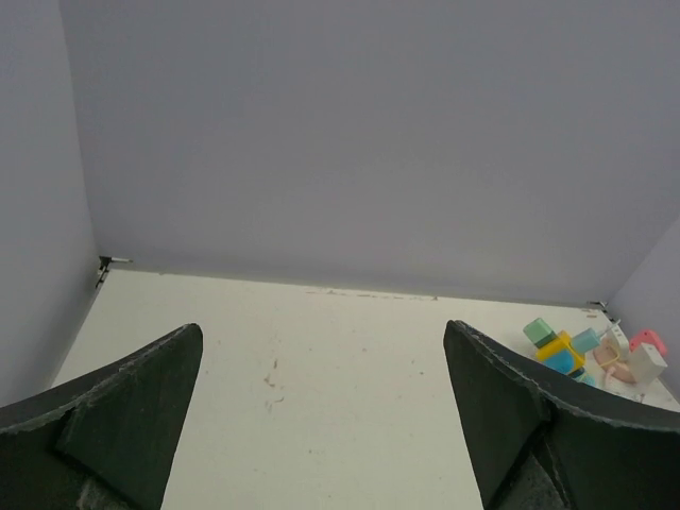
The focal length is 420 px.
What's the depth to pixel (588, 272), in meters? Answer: Estimated at 0.975 m.
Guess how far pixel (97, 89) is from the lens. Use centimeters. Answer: Approximately 61.3 cm.
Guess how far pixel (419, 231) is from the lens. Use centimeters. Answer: Pixel (419, 231) sits about 83.9 cm away.
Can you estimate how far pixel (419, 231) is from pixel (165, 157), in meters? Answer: About 0.488 m apart.
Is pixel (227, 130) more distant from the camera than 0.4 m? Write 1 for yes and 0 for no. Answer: 1
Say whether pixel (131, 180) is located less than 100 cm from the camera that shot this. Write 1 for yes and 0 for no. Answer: 1
